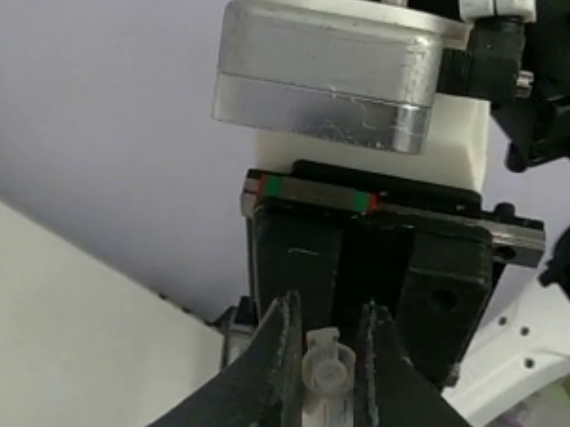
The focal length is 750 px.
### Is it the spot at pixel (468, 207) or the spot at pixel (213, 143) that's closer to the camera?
The spot at pixel (468, 207)

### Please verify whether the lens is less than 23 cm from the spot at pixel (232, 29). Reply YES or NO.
YES

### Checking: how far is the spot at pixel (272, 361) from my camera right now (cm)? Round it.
11 cm

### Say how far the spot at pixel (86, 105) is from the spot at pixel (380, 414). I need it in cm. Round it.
67 cm

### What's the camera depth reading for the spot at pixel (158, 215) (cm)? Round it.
78 cm

